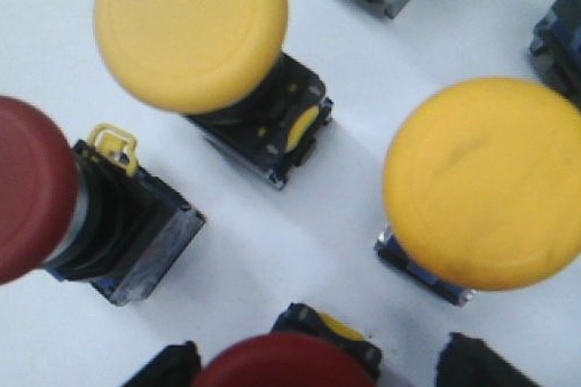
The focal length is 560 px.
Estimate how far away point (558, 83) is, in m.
0.164
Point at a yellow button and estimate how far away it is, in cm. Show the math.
Position in the image: (495, 174)
Edges: (494, 78), (494, 289)
Size in the image = 289 − 78 = 211 px
Actual size ≈ 3.7 cm
Distance = focal length × actual size / size in the image = 560 × 3.7 / 211 = 9.8 cm
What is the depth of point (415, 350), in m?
0.168
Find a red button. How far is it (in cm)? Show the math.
Position in the image: (12, 159)
Edges: (13, 100), (13, 278)
Size in the image = 278 − 100 = 178 px
Actual size ≈ 3.5 cm
Distance = focal length × actual size / size in the image = 560 × 3.5 / 178 = 11.0 cm
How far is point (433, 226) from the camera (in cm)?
9.7
